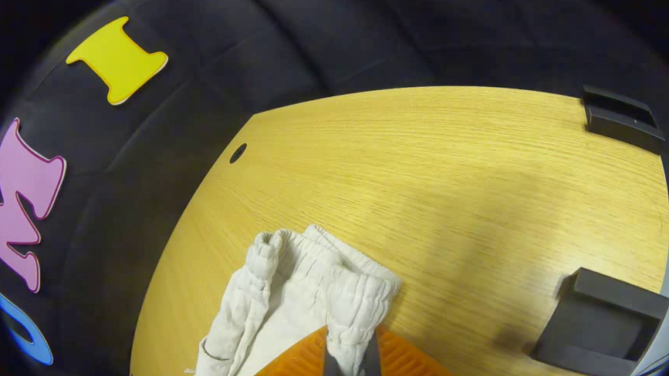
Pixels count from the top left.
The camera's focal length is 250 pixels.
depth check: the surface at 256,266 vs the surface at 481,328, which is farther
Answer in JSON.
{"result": "surface at 256,266"}
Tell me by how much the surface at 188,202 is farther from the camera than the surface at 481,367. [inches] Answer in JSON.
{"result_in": 17.7}
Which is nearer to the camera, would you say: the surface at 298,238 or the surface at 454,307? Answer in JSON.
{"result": "surface at 454,307"}
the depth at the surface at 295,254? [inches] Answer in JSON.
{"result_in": 6.7}
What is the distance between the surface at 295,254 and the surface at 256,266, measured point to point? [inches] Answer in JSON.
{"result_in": 1.3}
